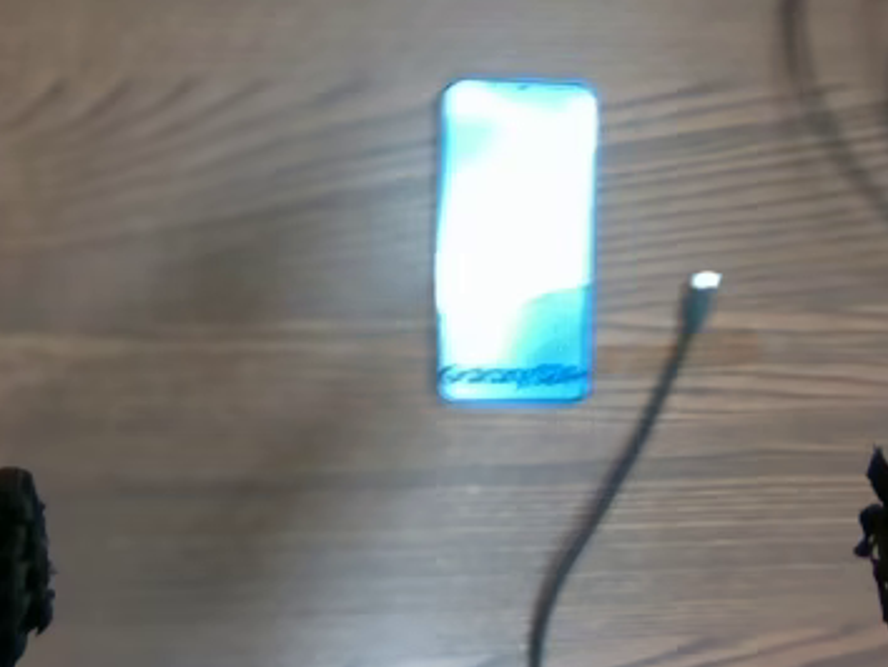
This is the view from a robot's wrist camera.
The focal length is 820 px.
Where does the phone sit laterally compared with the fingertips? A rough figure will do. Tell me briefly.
Roughly 4 cm to the right.

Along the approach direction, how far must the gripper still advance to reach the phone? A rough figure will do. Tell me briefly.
Roughly 30 cm ahead of the tips.

